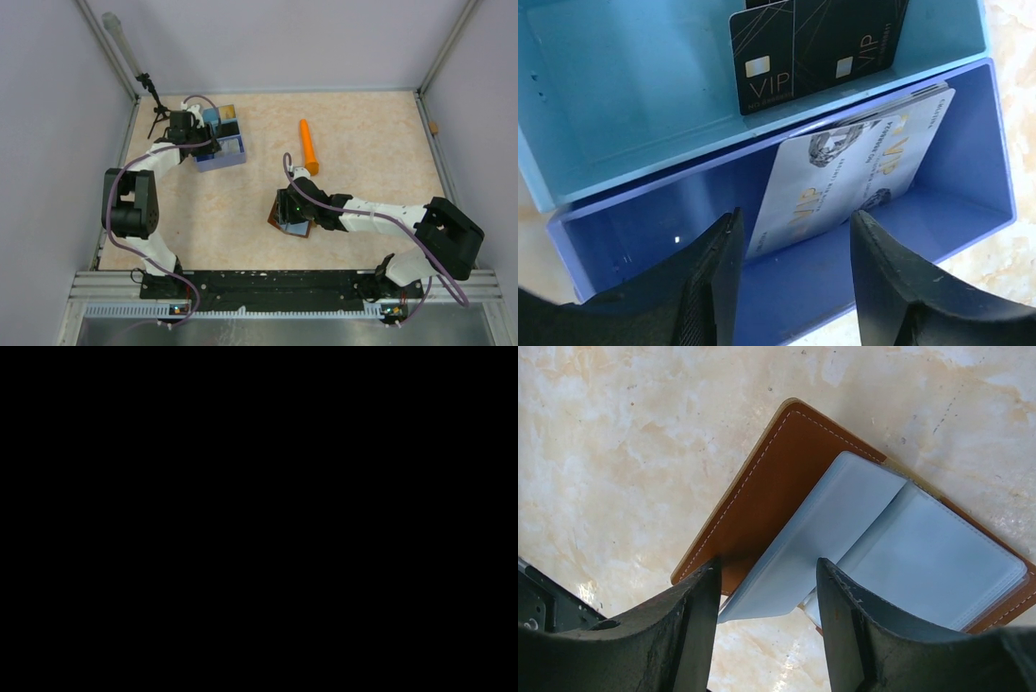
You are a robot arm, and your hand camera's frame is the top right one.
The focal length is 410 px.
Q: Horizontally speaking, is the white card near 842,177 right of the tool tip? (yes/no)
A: yes
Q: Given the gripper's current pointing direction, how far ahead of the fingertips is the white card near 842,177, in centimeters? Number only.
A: 3.0
